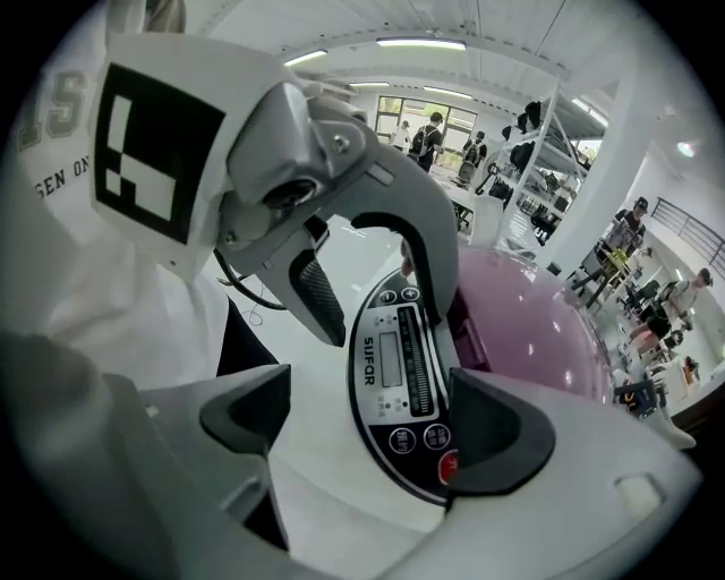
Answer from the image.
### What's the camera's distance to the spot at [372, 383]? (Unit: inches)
4.2 inches

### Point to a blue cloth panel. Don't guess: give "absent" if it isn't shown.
absent

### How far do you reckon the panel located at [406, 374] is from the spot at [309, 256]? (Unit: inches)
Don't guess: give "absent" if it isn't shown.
4.0 inches

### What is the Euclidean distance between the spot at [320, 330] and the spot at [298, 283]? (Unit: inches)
1.7 inches

